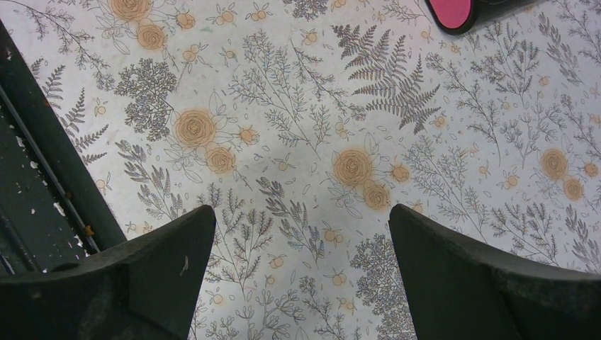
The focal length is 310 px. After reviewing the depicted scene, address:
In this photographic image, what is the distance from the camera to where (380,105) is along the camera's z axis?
350 mm

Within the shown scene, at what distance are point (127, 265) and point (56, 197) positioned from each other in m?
0.285

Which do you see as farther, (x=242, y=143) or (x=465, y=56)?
(x=465, y=56)

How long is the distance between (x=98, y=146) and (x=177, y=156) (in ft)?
0.244

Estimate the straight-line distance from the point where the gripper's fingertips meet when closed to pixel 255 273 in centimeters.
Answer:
18.8

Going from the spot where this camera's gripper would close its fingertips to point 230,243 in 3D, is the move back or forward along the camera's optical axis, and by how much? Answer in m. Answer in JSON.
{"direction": "forward", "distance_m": 0.160}

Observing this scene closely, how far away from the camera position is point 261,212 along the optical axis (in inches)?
12.49

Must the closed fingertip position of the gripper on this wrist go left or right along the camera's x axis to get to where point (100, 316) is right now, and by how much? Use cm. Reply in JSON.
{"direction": "left", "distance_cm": 4.3}

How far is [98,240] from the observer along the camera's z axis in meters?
0.293

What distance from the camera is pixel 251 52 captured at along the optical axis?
0.331 meters

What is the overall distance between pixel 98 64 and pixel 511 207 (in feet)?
1.587

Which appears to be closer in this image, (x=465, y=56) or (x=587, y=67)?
(x=465, y=56)

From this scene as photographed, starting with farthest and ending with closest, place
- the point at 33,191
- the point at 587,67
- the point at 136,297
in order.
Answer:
the point at 587,67 > the point at 33,191 > the point at 136,297

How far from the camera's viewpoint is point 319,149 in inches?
13.13

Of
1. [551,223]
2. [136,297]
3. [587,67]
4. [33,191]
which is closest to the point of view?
[136,297]

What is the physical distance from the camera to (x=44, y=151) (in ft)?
0.957

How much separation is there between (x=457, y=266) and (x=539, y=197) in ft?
1.254

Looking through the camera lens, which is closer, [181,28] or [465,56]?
[181,28]

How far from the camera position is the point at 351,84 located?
1.136 feet

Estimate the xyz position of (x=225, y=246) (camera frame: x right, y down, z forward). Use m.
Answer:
(-0.079, 0.074, 0.308)

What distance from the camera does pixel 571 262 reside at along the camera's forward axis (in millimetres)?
372

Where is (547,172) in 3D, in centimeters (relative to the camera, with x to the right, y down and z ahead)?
(30.5, -0.1, 37.9)

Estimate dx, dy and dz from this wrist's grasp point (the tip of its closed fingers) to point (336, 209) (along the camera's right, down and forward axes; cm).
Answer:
(3.7, 2.0, 18.1)

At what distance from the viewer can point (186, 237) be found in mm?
114

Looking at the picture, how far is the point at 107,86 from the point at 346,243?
0.958 feet

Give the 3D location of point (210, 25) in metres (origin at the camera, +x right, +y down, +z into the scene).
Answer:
(-0.099, -0.158, 0.326)

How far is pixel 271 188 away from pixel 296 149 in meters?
0.049
